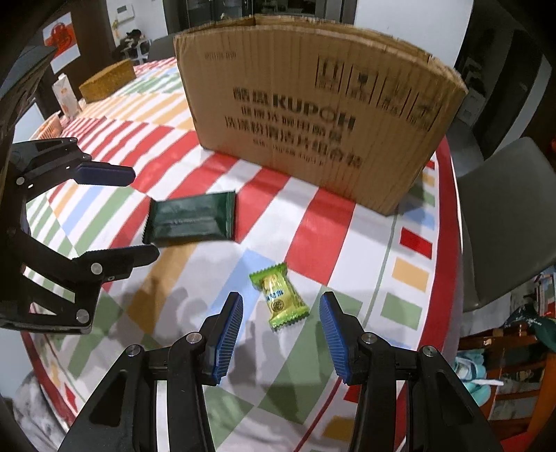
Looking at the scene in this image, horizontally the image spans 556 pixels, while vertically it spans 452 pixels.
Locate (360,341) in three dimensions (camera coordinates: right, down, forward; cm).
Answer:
(3.2, 4.1, 7.6)

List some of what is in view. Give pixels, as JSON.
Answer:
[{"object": "carton", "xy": [66, 93]}]

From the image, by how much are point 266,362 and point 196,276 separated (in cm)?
8.7

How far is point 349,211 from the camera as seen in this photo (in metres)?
0.195

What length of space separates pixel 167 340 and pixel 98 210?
19.0cm

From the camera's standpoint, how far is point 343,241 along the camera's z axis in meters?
0.181

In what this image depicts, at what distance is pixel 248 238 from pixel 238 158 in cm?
10.2

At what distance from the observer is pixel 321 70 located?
10.1 cm

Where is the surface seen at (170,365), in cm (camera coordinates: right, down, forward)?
(-3.9, 4.5, 5.9)

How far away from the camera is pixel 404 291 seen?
160 mm

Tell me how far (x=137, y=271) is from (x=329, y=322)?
170mm

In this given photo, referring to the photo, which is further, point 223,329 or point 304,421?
point 304,421

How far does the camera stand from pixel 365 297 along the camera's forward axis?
0.521 feet

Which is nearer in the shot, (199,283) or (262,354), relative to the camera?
(262,354)

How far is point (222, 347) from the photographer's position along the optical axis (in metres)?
0.077

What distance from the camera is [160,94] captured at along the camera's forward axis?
1.107ft

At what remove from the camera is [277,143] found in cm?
17.8

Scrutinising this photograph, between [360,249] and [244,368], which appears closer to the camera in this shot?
[244,368]
